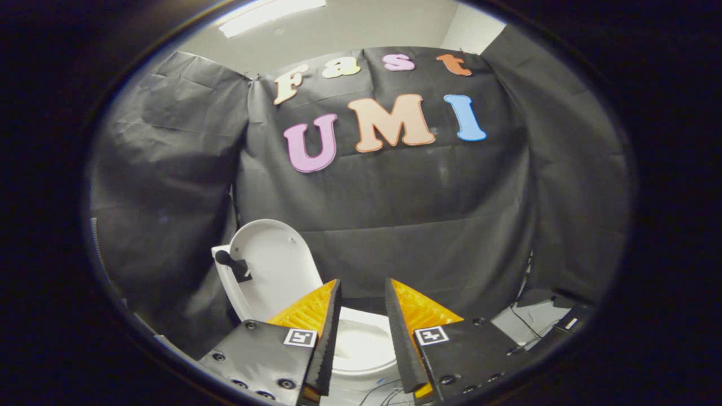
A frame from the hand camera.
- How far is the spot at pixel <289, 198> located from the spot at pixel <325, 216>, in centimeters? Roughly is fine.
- Estimated: 22cm.
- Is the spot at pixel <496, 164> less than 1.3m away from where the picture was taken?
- Yes
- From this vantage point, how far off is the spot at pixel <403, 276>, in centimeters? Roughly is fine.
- About 75cm.
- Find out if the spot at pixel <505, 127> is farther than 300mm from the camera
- Yes
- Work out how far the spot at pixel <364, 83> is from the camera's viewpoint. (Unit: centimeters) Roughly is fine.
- It's about 71cm away.
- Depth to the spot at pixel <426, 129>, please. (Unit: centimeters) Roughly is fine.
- About 68cm.
